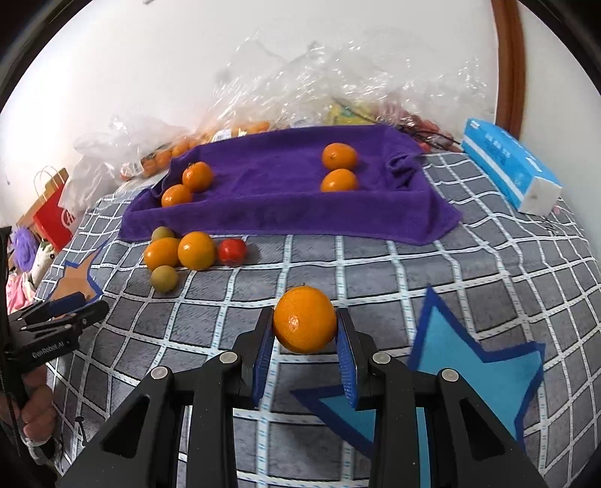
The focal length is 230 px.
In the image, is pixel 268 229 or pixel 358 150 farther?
pixel 358 150

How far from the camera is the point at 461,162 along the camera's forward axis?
0.818ft

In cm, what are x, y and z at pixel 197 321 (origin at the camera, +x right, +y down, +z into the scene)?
(-7.9, 4.8, 15.2)

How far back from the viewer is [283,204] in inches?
7.46

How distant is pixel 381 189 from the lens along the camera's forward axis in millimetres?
230

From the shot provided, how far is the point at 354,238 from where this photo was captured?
19.0cm

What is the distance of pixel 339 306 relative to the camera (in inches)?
5.87

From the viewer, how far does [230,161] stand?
342 millimetres

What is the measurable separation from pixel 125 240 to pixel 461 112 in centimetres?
61.1

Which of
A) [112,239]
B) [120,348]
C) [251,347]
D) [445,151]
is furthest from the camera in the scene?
[445,151]

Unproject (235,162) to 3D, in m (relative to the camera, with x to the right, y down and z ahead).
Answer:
(-0.111, -0.150, 0.339)

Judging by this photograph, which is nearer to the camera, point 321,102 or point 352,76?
point 352,76

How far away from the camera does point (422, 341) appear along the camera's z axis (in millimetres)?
121

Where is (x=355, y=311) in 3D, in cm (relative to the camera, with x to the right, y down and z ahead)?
(3.3, 3.6, 14.5)

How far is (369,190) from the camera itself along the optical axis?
0.232 m

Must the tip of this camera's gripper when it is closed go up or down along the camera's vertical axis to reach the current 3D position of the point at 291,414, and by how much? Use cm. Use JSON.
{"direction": "down", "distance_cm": 4.6}

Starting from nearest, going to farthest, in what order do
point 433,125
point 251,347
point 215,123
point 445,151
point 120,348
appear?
point 251,347
point 120,348
point 445,151
point 433,125
point 215,123

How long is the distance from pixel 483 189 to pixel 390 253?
0.167 metres

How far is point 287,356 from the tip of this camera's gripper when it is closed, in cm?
2.7

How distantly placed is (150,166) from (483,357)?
58.9 centimetres

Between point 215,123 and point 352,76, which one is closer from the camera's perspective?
point 352,76

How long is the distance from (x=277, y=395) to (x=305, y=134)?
0.340 metres

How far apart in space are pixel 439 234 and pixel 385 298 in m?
0.083

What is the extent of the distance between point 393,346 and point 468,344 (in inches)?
2.03

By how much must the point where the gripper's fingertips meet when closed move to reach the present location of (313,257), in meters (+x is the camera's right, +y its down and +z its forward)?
(0.006, -0.035, 0.056)

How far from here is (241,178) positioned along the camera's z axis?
0.290 meters

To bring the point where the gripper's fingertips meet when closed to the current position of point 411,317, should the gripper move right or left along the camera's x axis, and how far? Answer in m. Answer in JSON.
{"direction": "right", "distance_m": 0.067}
